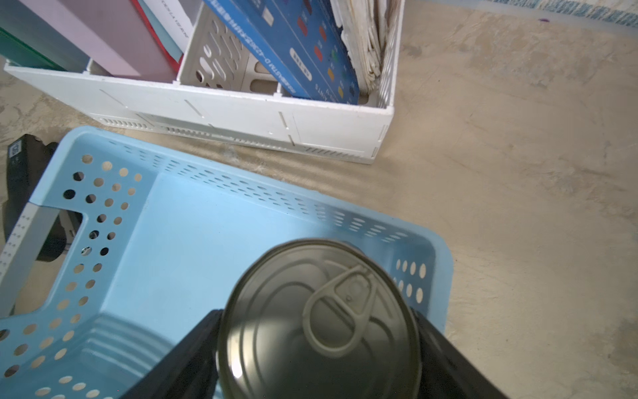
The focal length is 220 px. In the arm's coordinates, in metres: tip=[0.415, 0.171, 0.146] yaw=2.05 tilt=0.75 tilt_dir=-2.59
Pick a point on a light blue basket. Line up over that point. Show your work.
Light blue basket: pixel (184, 216)
Where the gripper would land: (324, 293)
Error right in the image ≈ -0.152 m
Error up in the image ≈ 0.070 m
Image right, in the arm's axes = (cos(yaw), sin(yaw)) = (cos(2.05), sin(2.05)) = (-0.461, 0.887)
Image up, in the arm's axes = (-sin(yaw), cos(yaw)) = (-0.887, -0.461)
Move = error right × image right + error up × image up = -0.152 × (-0.461, 0.887) + 0.070 × (-0.887, -0.461) = (0.008, -0.167) m
Goal = tip + move = (0.415, 0.171) + (0.008, -0.167) = (0.423, 0.004) m
Distance to move = √(0.008² + (-0.167)²) = 0.167 m
Lined up to begin with (within 0.02 m)? 0.167 ≥ 0.02, so no
